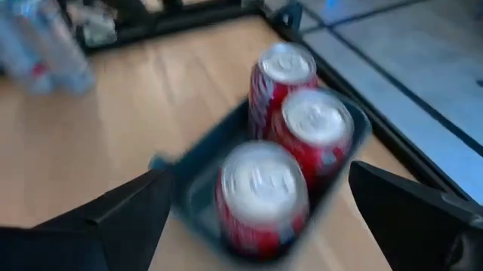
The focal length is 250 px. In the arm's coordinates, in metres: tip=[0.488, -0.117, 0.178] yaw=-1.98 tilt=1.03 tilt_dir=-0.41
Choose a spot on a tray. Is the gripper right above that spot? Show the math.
Tray: at (197, 168)
Spot straight below the gripper: (257, 216)
Offset right in the image: about -0.060 m
Offset up in the image: about 0.095 m
Image right, in the arm's axes = (cos(yaw), sin(yaw)) = (cos(-1.98), sin(-1.98)) = (-0.398, -0.917)
Image up, in the arm's axes = (-sin(yaw), cos(yaw)) = (0.917, -0.398)
Move = offset right * image right + offset up * image up = -0.060 * (-0.398, -0.917) + 0.095 * (0.917, -0.398) = (0.111, 0.017) m
New position = tip + move = (0.488, -0.117) + (0.111, 0.017) = (0.599, -0.100) m
Length of the move = sqrt(0.111^2 + 0.017^2) = 0.112 m
Lined up (within 0.02 m)? 0.112 >= 0.02, so no
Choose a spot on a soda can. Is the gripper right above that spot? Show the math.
Soda can: at (260, 191)
Spot straight below the gripper: (257, 216)
Offset right in the image: about 0.003 m
Offset up in the image: about 0.016 m
Image right, in the arm's axes = (cos(yaw), sin(yaw)) = (cos(-1.98), sin(-1.98)) = (-0.398, -0.917)
Image up, in the arm's axes = (-sin(yaw), cos(yaw)) = (0.917, -0.398)
Move = offset right * image right + offset up * image up = 0.003 * (-0.398, -0.917) + 0.016 * (0.917, -0.398) = (0.013, -0.009) m
New position = tip + move = (0.488, -0.117) + (0.013, -0.009) = (0.501, -0.126) m
Length of the move = sqrt(0.013^2 + (-0.009)^2) = 0.016 m
Lined up (within 0.02 m)? 0.016 < 0.02, so yes
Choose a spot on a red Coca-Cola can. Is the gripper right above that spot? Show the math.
Red Coca-Cola can: at (284, 71)
Spot straight below the gripper: (257, 216)
Offset right in the image: about 0.029 m
Offset up in the image: about 0.134 m
Image right, in the arm's axes = (cos(yaw), sin(yaw)) = (cos(-1.98), sin(-1.98)) = (-0.398, -0.917)
Image up, in the arm's axes = (-sin(yaw), cos(yaw)) = (0.917, -0.398)
Move = offset right * image right + offset up * image up = 0.029 * (-0.398, -0.917) + 0.134 * (0.917, -0.398) = (0.111, -0.080) m
New position = tip + move = (0.488, -0.117) + (0.111, -0.080) = (0.599, -0.197) m
Length of the move = sqrt(0.111^2 + (-0.080)^2) = 0.137 m
Lined up (within 0.02 m)? 0.137 >= 0.02, so no
